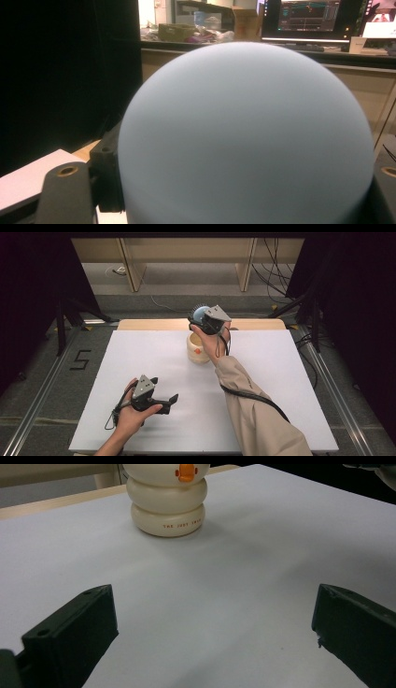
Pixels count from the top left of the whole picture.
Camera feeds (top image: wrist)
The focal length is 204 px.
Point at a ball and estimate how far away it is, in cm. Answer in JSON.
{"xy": [243, 135], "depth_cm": 6.1}
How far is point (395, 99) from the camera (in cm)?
111.5
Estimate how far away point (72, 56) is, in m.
1.10
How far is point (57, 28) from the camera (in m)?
1.01
